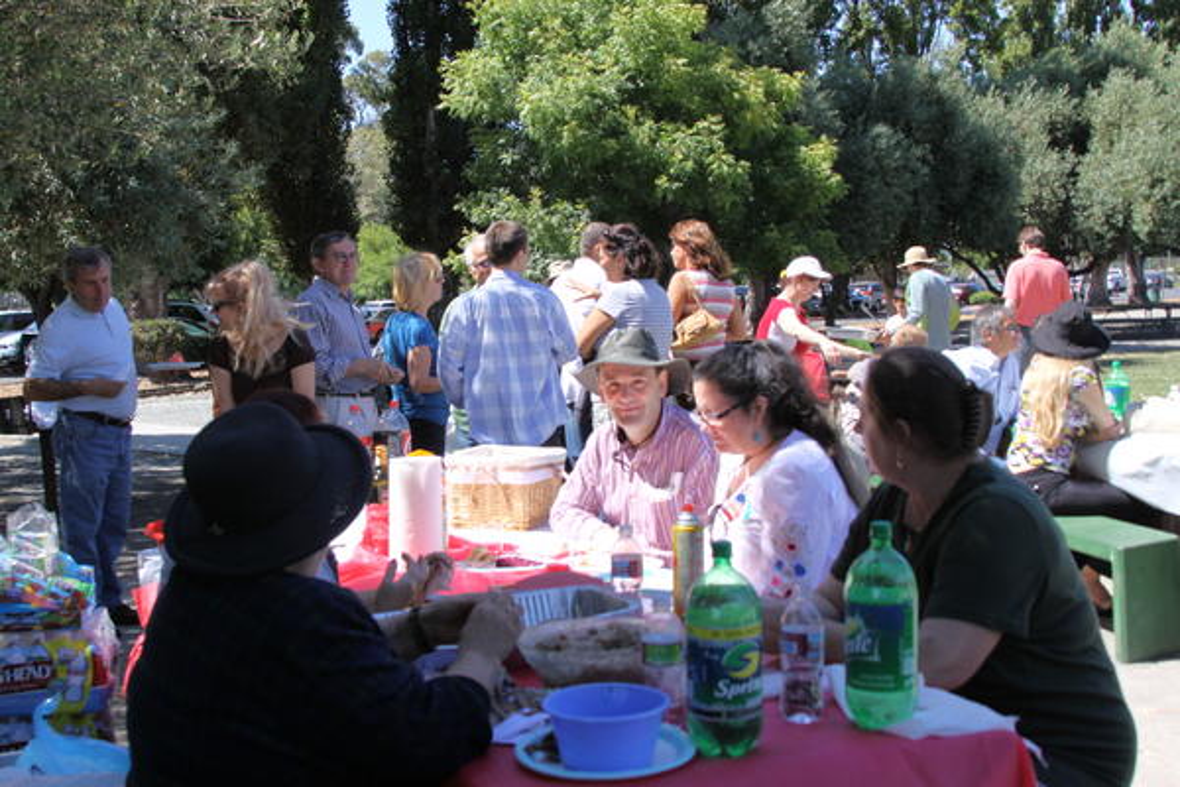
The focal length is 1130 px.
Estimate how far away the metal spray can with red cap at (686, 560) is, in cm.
277.3
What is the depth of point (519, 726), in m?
2.10
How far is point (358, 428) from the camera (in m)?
5.71
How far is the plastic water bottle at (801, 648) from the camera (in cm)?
202.7
